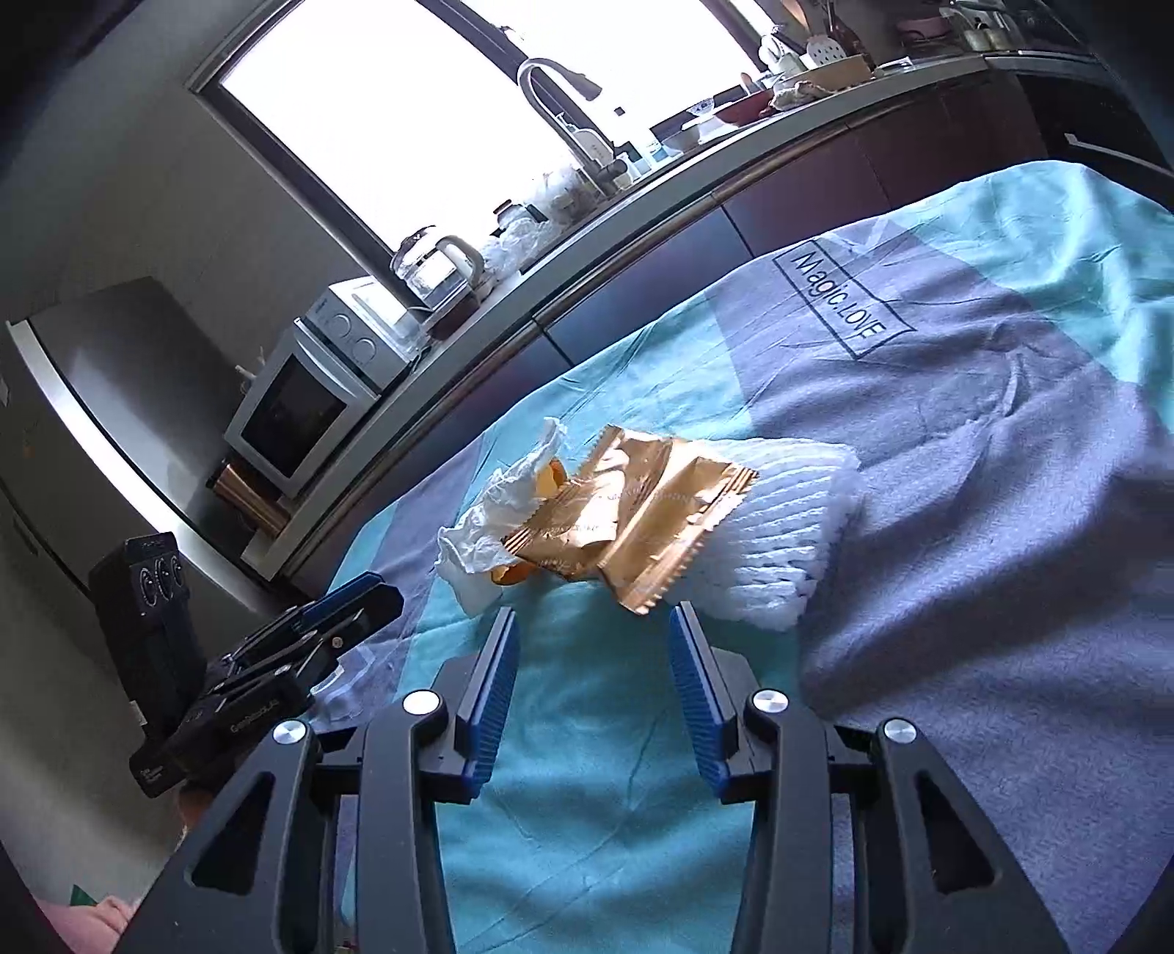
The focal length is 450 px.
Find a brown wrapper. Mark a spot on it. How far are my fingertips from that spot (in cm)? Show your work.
Where the fingertips would meet: pixel (594, 633), depth ≈ 12.9 cm
Brown wrapper: pixel (629, 518), depth ≈ 16.7 cm
Forward = object depth - fingertip depth = 16.7 - 12.9 = 3.8 cm
Right of the fingertips ≈ 1.4 cm
Down from the fingertips ≈ -3.3 cm
Straight-line distance = sqrt(forward^2 + right^2 + down^2) = sqrt(3.8^2 + 1.4^2 + (-3.3)^2) = 5.2 cm
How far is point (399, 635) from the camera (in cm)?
31.2
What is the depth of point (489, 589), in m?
0.251
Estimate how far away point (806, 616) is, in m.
0.131
